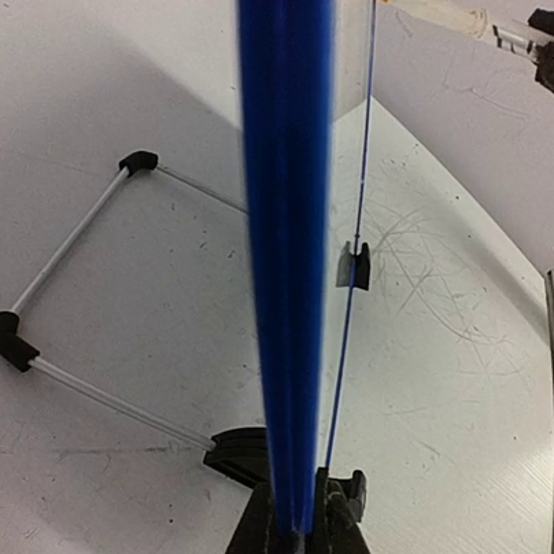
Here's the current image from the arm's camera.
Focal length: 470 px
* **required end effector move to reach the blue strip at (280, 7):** 0 centimeters to the left, 9 centimeters up, 3 centimeters back
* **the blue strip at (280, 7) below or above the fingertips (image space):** above
